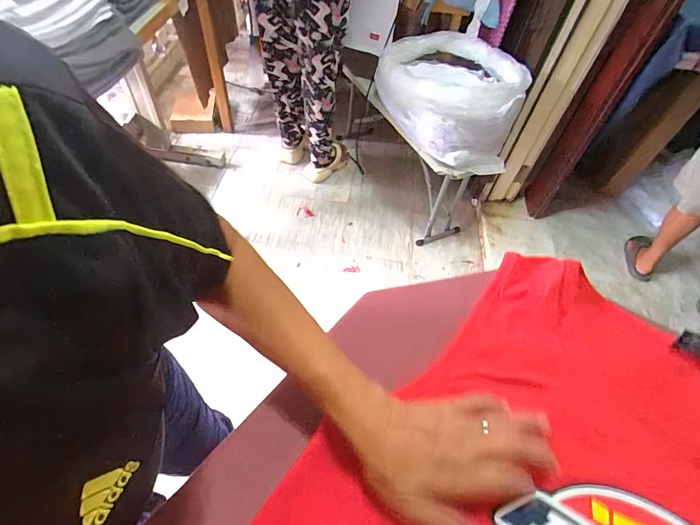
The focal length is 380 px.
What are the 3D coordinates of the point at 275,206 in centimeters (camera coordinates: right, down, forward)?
(-33.5, -24.9, 169.6)

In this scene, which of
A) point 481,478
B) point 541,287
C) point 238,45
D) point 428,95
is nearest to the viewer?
point 481,478

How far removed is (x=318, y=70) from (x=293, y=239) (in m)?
0.67

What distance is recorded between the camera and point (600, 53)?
1299 mm

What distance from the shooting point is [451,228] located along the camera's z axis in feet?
5.45

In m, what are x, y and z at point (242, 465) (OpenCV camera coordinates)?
(-0.099, 0.186, 0.347)

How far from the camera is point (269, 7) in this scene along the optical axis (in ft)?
4.18

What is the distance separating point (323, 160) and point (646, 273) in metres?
1.45

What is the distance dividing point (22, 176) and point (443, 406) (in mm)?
329

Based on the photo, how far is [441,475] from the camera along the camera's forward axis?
29.5cm

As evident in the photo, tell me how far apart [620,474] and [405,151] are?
69.28 inches

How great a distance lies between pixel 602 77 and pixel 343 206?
107.3 centimetres

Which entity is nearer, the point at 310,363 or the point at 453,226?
the point at 310,363

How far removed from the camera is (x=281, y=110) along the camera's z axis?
1700 millimetres

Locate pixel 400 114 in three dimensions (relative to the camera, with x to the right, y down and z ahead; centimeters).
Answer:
(19.2, -56.7, 144.8)

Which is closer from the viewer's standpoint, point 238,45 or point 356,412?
point 356,412

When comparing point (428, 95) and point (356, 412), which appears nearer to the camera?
point (356, 412)

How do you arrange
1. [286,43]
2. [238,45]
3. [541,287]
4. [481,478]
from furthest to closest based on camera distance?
1. [238,45]
2. [286,43]
3. [541,287]
4. [481,478]

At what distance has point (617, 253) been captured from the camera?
1.62 meters

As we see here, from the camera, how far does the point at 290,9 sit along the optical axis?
4.017 feet

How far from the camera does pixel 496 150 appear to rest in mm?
1344

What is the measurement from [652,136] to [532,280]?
1501 millimetres

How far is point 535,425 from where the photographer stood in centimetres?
32.5
